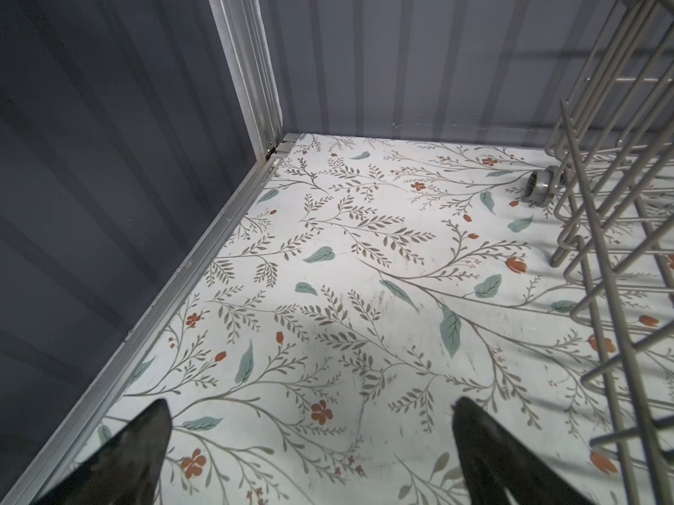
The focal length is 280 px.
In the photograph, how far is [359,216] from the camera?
0.32 metres

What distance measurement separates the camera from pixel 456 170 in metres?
0.35

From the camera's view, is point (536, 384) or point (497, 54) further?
point (497, 54)

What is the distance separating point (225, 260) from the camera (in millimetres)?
290

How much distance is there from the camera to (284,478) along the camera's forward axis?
0.17 metres

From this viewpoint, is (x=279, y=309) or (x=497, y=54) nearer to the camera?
(x=279, y=309)

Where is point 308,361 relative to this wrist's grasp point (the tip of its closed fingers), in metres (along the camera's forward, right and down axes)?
(0.125, -0.014, 0.029)

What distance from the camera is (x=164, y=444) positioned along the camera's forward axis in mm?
86

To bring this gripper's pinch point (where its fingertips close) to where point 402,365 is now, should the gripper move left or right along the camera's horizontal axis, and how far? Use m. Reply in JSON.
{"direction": "right", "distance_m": 0.056}

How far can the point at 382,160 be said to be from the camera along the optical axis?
37.5 centimetres

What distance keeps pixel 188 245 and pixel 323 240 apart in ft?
0.64

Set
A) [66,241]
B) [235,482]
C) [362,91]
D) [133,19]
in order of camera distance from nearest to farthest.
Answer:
[235,482] → [66,241] → [133,19] → [362,91]

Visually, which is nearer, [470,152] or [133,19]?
[133,19]

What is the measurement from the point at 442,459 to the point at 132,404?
22.4 centimetres

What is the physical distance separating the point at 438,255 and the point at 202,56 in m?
0.36

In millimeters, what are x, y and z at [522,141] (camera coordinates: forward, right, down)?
(388, 236, -134)

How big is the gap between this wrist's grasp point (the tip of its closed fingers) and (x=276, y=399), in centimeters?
12.6

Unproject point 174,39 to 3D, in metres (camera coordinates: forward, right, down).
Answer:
(0.296, -0.181, -0.221)

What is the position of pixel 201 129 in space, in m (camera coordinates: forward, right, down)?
(0.359, -0.180, -0.153)

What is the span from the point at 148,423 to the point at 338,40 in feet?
1.41

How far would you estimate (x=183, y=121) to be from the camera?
328mm

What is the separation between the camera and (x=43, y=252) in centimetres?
21.2

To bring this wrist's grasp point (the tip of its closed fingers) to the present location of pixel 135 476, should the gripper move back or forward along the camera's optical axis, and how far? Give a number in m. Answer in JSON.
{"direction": "back", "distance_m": 0.021}

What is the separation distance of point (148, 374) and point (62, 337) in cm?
9.6

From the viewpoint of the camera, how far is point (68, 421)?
22.9 cm

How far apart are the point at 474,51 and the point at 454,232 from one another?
212 millimetres

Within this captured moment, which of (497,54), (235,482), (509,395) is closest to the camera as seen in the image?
(235,482)
